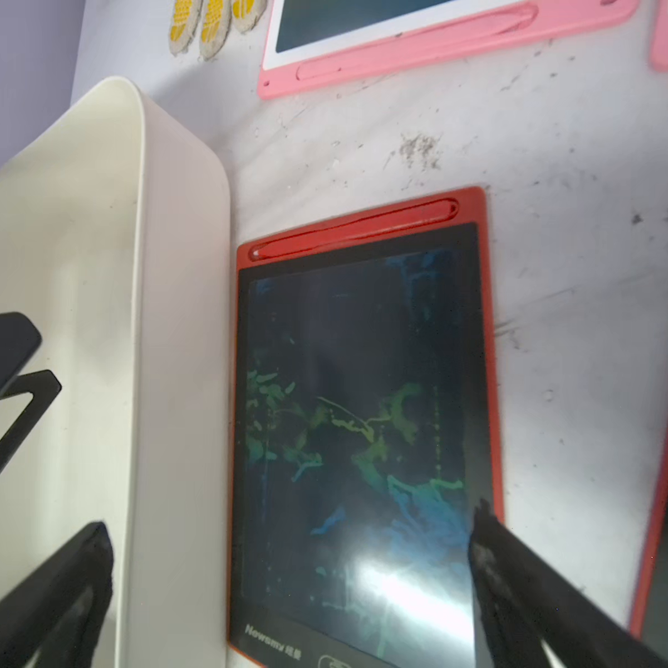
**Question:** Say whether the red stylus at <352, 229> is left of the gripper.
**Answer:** nope

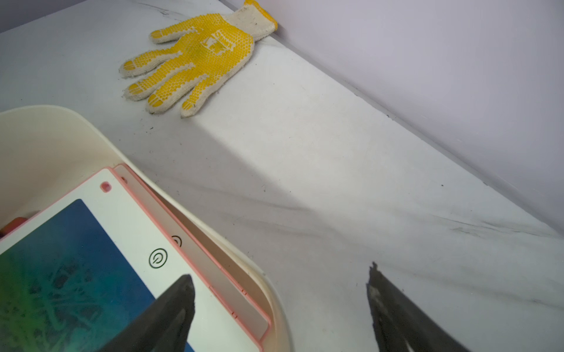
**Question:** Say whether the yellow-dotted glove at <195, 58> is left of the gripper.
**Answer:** yep

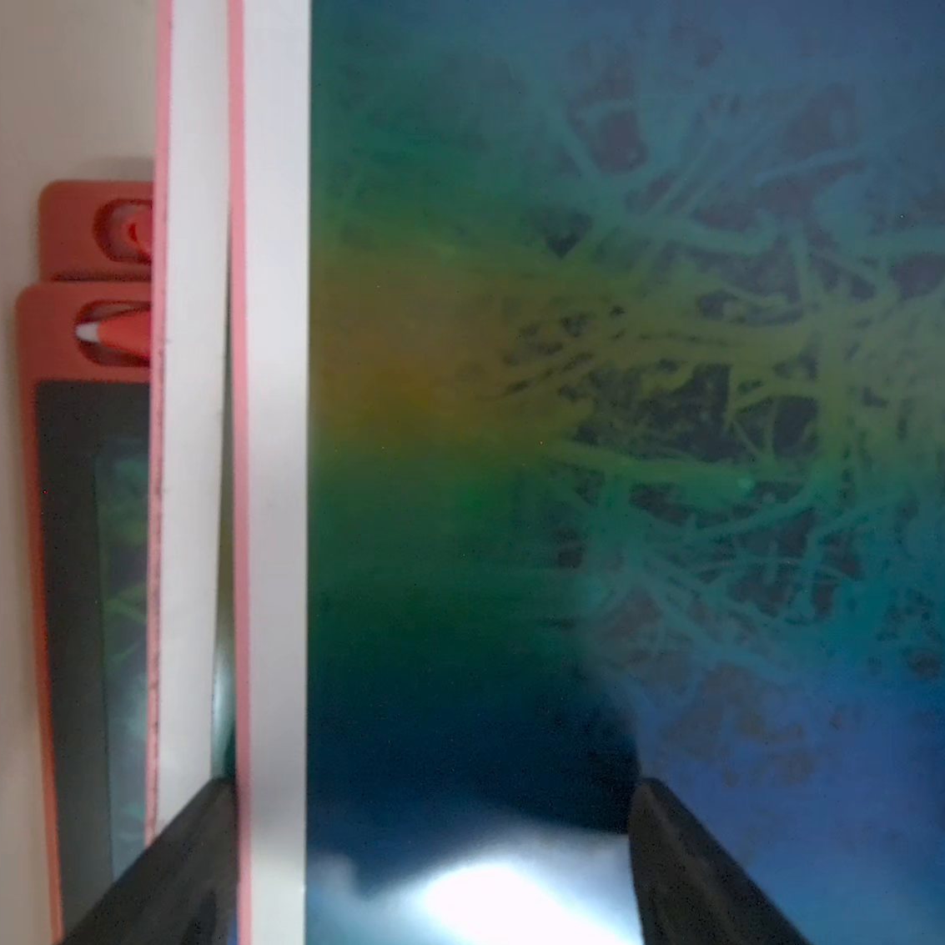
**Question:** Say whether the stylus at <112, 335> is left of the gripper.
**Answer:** yep

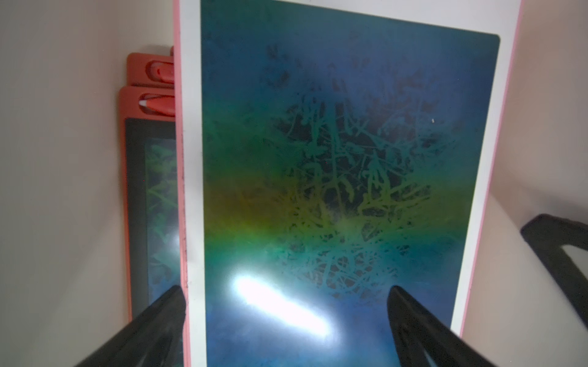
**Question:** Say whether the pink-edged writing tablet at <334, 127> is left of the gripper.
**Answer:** nope

